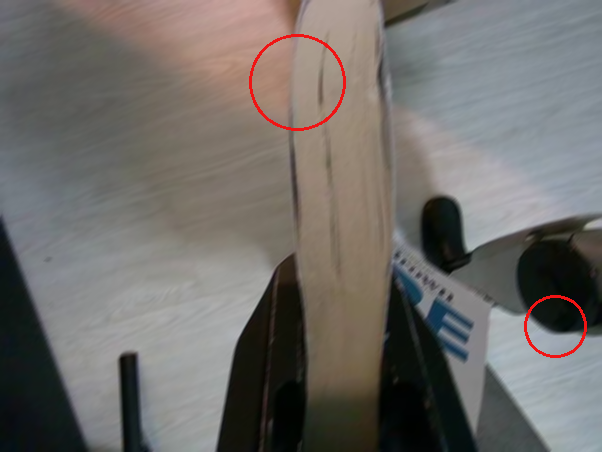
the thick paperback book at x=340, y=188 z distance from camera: 67 millimetres
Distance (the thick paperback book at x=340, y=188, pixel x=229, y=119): 591 millimetres
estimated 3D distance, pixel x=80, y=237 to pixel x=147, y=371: 252 millimetres
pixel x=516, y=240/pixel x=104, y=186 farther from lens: pixel x=104, y=186
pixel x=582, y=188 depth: 654 millimetres
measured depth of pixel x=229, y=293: 643 millimetres
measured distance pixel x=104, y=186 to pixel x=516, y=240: 605 millimetres
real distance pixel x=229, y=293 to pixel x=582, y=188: 629 millimetres
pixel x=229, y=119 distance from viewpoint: 621 millimetres
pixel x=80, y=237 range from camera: 639 millimetres
